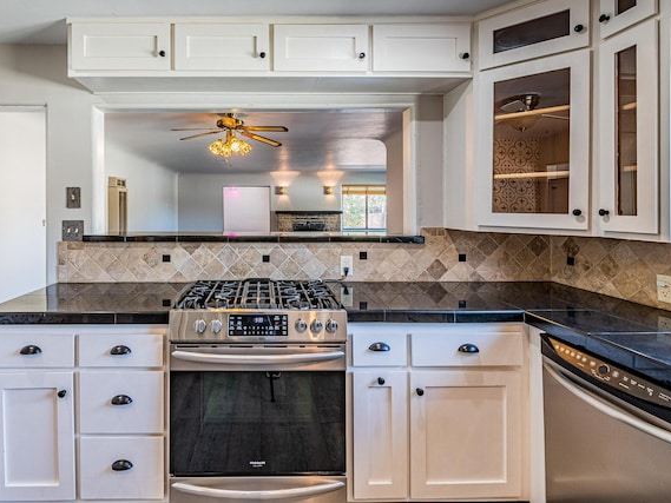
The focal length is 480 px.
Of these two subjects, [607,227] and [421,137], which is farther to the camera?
[421,137]

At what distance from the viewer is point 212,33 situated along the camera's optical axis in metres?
2.23

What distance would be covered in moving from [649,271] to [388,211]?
1754mm

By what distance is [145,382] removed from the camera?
1.88 m

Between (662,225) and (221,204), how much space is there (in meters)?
8.32

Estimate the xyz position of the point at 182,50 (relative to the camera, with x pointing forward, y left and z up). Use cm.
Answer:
(223, 70, 93)

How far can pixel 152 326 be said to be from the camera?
189 centimetres

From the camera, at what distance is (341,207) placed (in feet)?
30.4

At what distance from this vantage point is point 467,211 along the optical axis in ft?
7.64

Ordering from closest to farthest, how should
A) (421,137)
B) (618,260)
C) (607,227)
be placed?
(607,227)
(618,260)
(421,137)

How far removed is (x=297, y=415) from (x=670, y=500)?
120 centimetres

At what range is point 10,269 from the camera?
3.95 metres

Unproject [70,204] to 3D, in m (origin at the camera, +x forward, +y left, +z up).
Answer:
(2.54, 1.39, 0.25)

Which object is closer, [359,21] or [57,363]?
[57,363]

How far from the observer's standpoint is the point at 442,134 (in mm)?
2595

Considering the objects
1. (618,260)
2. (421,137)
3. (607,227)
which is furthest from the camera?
(421,137)

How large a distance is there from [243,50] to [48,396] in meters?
1.68

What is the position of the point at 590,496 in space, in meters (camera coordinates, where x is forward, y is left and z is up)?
(1.50, -0.79, -0.76)

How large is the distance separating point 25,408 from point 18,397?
0.16ft

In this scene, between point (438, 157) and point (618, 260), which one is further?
point (438, 157)

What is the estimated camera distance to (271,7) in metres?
2.16

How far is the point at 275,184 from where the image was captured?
362 inches

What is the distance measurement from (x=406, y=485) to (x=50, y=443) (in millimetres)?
1402
